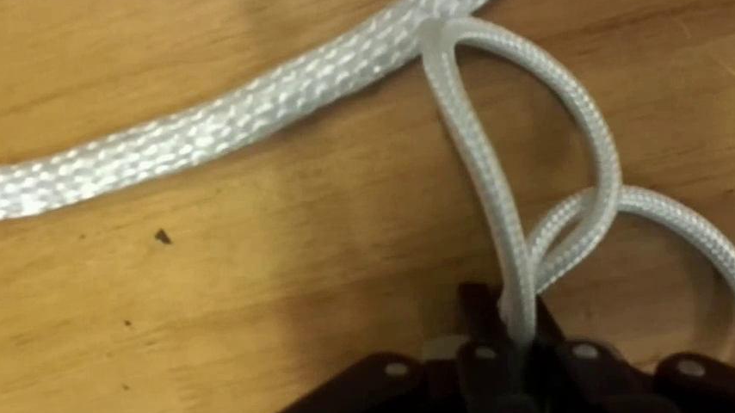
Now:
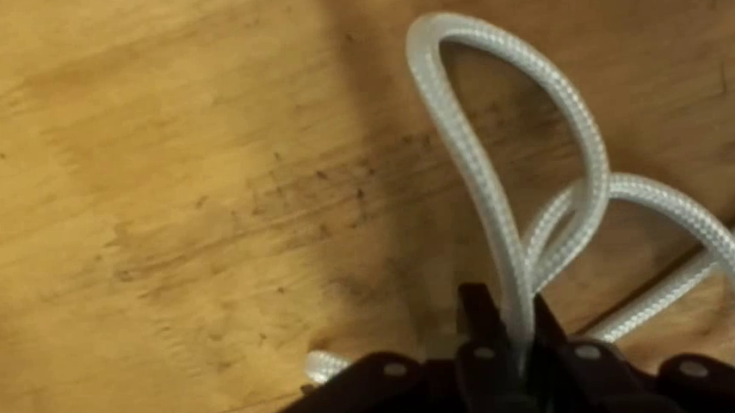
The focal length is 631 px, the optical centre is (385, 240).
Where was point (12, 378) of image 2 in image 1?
out of view
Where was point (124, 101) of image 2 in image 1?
[257, 349]
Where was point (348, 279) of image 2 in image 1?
out of view
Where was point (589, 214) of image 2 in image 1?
moved
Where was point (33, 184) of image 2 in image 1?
out of view
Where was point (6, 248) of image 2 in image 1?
out of view
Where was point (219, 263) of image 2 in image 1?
out of view
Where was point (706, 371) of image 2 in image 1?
on the gripper
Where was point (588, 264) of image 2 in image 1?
out of view
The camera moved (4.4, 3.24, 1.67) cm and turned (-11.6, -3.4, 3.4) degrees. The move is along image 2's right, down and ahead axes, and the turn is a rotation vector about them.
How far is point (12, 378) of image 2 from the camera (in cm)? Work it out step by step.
Same point in image 1: out of view, so can't triangulate
Depth by eye ≈ 21.3 cm
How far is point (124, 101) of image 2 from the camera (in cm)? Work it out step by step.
Same point in image 1: (257, 349)
Lens distortion: small
Corrected for the turn = (257, 349) rotated by (11.6, 3.4, -3.4) degrees = (300, 226)
Shift in x = 300 - 124 = 176 px
Pixels from centre = 300 - 385 = -85 px
Depth = (focal length × move right - pixels from centre × move ahead) / shift = (631 × 4.4 - (-85) × 1.67) / 176 = (2776.4 - (-141.95)) / 176 = 2918.35 / 176 = 16.6 cm
